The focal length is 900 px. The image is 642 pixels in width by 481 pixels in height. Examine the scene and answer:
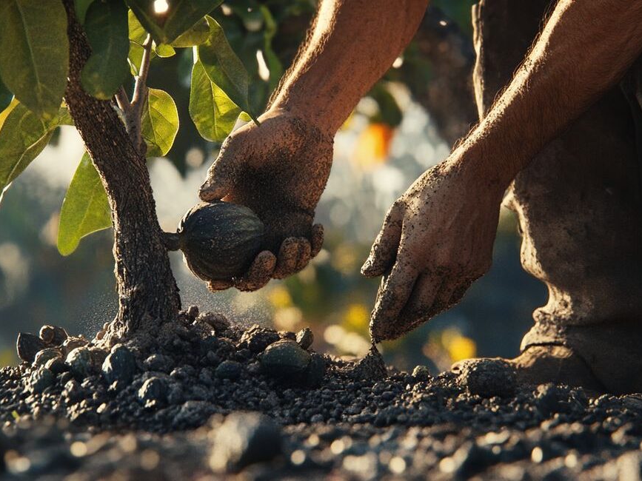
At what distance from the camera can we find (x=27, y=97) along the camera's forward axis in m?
1.90

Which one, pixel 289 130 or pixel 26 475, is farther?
pixel 289 130

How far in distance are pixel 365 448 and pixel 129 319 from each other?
41.0 inches

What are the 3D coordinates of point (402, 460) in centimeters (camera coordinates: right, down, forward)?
(11, 31, 125)

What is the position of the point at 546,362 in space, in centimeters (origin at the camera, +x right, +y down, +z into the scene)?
(75, 41, 301)

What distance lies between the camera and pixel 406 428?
68.2 inches

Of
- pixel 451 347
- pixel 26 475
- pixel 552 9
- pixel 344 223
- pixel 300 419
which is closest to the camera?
pixel 26 475

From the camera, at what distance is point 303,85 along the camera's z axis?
9.27 feet

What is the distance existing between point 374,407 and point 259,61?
271 cm

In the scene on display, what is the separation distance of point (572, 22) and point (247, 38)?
2.10 metres

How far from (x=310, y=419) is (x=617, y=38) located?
4.10 feet

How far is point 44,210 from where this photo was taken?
29.4 m

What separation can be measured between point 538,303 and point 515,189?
1768 cm

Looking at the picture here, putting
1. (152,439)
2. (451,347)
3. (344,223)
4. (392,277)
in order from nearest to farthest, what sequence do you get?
(152,439) < (392,277) < (451,347) < (344,223)

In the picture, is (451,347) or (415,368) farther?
(451,347)

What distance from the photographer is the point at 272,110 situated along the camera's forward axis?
8.92 ft

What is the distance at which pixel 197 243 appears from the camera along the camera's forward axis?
235 centimetres

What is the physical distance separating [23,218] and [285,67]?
846 inches

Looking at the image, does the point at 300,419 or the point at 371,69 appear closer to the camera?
the point at 300,419

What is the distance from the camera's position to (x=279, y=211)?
2654 millimetres

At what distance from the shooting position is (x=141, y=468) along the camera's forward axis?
1.11 meters

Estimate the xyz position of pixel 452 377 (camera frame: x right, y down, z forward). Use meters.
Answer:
(0.35, 0.36, 2.40)

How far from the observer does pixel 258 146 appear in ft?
8.30
